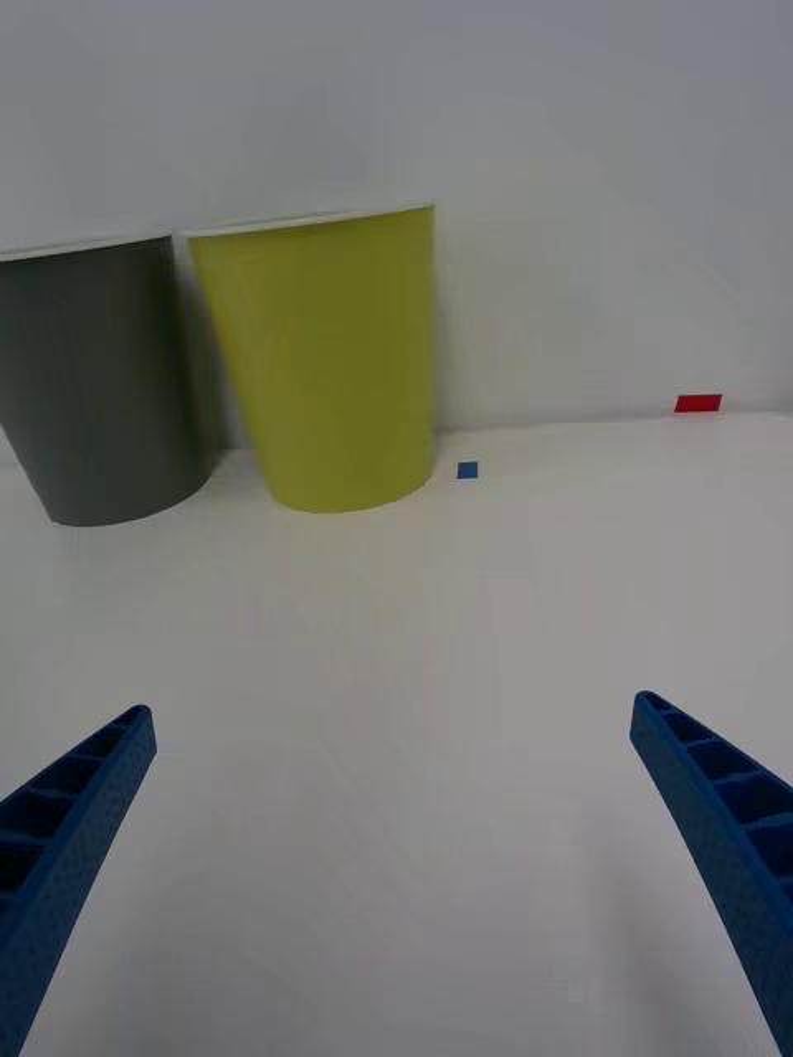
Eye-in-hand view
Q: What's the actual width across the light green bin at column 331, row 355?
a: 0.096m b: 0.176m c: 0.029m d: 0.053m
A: b
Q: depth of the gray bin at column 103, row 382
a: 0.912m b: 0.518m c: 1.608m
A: b
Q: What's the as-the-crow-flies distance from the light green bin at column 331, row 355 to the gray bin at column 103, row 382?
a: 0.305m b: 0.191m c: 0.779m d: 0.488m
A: b
